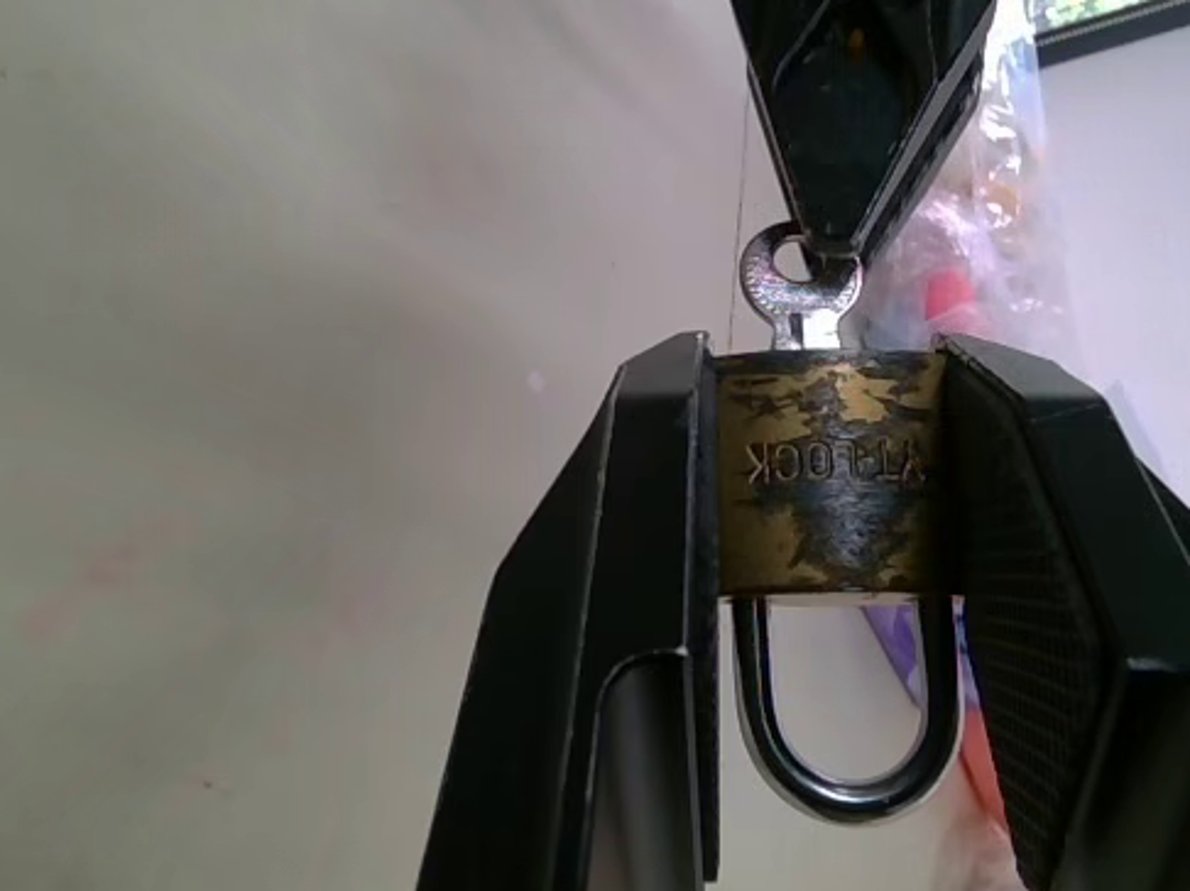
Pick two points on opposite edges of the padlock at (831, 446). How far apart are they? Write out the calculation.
True span ≈ 2.3 cm
Opposite edges: (831, 351), (831, 593)
Span in the image = 593 - 351 = 242 px
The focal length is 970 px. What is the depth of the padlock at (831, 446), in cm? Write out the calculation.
Distance = focal length · true span / span in the image = 970 · 2.3 / 242 = 9.2 cm
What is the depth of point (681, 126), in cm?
33.8
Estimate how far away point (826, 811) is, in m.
0.086
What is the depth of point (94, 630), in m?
0.138
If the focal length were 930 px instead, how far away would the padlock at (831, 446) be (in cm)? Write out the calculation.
Distance = focal length · true span / span in the image = 930 · 2.3 / 242 = 8.8 cm
